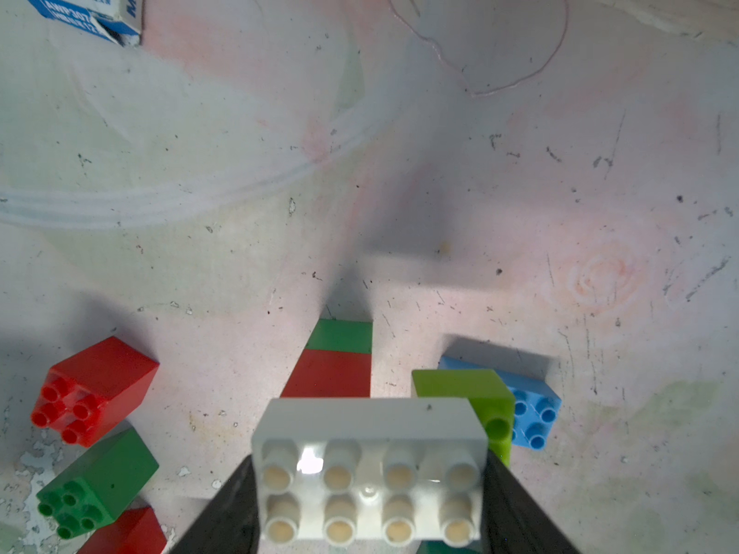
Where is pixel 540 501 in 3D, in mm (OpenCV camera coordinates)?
(114, 140, 208)

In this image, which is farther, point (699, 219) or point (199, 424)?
point (199, 424)

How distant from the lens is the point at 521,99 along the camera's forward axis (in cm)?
16.4

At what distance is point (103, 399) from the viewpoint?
0.16 metres

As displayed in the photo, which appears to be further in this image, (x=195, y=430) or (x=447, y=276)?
(x=195, y=430)

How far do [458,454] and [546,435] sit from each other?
0.14m

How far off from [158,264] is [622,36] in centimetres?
27.1

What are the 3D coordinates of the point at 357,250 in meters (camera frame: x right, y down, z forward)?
(-0.007, -0.014, 0.180)

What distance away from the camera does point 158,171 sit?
0.573ft

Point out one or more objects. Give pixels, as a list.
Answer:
- long white brick (370, 422)

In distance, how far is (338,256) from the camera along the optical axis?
181mm

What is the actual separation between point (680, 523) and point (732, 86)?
9.82 inches

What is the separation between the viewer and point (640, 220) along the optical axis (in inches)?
6.82

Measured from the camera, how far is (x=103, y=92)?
0.17 metres

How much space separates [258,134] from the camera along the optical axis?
6.69 inches

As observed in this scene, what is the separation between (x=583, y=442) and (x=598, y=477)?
0.090 feet

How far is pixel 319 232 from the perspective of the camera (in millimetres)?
179
